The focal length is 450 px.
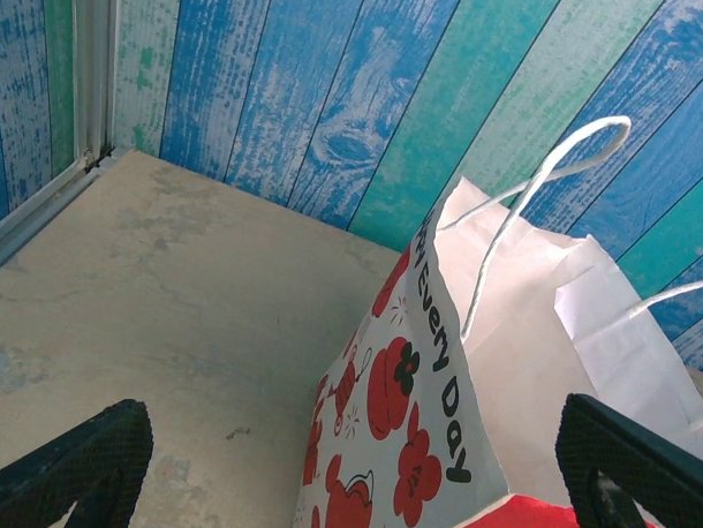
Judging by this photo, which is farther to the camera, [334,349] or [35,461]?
[334,349]

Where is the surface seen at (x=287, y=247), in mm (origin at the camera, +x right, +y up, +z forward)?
(-83, 21, 582)

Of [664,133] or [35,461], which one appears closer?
[35,461]

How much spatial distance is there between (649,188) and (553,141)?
14.9 cm

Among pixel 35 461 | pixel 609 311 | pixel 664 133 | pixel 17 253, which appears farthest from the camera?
pixel 664 133

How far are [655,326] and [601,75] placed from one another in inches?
14.53

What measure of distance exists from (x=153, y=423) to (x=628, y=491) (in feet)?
1.24

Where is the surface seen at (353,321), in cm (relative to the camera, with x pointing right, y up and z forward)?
(0.2, -6.8, 53.5)

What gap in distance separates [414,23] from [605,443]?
1.690 feet

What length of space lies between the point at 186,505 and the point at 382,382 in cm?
19.8

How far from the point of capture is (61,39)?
1.592 ft

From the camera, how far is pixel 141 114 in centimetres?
59.3

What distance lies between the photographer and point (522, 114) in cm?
54.5

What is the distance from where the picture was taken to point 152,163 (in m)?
0.60

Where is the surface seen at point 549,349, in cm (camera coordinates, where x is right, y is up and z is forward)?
(13.8, -6.0, 31.2)

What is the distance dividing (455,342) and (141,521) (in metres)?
0.28

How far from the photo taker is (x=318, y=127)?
582mm

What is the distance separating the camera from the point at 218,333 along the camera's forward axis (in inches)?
17.88

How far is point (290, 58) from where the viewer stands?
53.2 cm

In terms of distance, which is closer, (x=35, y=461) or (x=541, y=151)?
(x=35, y=461)

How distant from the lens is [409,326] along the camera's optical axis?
9.83 inches

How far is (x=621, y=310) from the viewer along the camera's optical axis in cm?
27.5

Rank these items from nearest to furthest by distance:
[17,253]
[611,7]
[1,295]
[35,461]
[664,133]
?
[35,461], [1,295], [17,253], [611,7], [664,133]
